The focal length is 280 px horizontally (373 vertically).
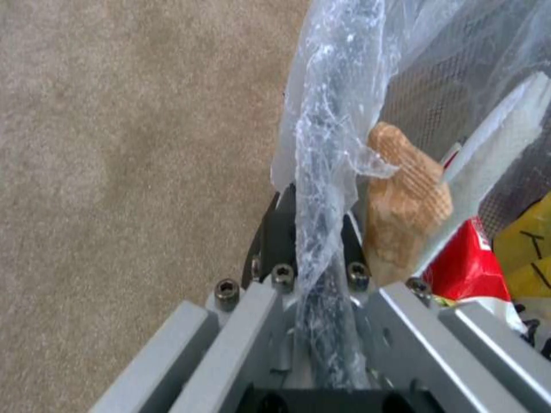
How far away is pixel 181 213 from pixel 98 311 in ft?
0.417

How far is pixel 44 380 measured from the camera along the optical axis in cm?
28.6

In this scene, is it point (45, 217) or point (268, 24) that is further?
point (268, 24)

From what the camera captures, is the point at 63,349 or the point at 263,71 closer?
the point at 63,349

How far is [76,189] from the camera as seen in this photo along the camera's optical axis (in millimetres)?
348

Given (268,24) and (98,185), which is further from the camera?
(268,24)

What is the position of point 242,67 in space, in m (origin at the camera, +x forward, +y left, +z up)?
(0.474, 0.055, 0.180)

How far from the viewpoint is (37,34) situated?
0.391m

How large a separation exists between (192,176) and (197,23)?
219 millimetres

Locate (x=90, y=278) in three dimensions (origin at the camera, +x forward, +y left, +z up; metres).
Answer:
(0.324, 0.216, -0.062)

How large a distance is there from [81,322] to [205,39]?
36.2 centimetres

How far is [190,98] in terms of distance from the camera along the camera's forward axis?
0.429m

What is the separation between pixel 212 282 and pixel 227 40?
0.312m

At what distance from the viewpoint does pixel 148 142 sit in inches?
15.39

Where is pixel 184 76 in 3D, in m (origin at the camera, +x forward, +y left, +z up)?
(0.437, 0.142, 0.155)

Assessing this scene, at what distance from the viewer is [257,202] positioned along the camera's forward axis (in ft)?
1.355

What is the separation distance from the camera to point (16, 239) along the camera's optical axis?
12.39 inches

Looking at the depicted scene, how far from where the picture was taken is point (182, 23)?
0.465m

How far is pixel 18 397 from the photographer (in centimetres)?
27.7

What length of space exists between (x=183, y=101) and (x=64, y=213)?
19.4cm

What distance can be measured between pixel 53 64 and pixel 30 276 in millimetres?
224
